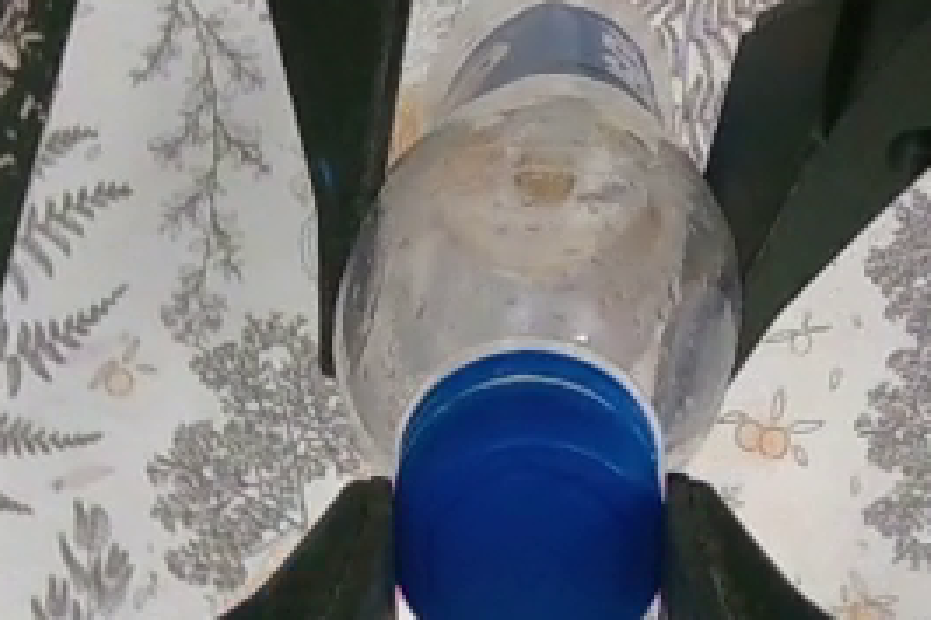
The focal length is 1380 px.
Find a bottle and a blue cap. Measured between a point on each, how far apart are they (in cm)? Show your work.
Bottle: pixel (537, 292), depth ≈ 17.4 cm
Blue cap: pixel (530, 492), depth ≈ 14.3 cm
Difference across the image ≈ 2.2 cm
Depth difference = 17.4 − 14.3 = 3.1 cm
Distance = √(difference across the image² + depth difference²) = √(2.2² + 3.1²) = 3.8 cm
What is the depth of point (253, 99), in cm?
40.9
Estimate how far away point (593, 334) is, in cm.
17.2
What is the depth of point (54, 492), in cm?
38.9
